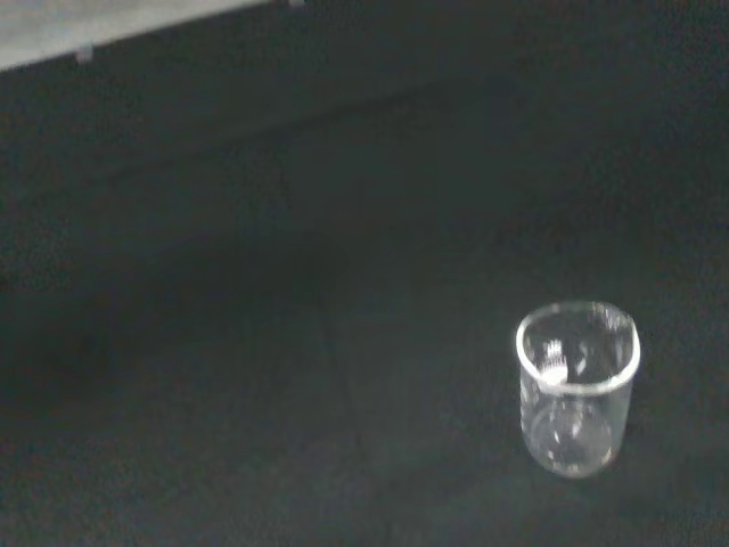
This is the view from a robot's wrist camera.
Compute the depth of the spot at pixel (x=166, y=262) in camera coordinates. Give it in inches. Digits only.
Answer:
21.0
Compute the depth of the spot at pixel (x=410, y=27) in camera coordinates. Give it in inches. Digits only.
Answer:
30.3
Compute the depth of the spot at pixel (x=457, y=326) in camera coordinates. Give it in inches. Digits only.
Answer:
17.4
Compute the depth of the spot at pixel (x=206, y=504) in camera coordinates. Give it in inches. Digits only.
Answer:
14.8
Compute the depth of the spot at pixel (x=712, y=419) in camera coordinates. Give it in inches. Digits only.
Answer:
14.5
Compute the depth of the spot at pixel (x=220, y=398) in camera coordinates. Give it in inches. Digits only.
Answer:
16.9
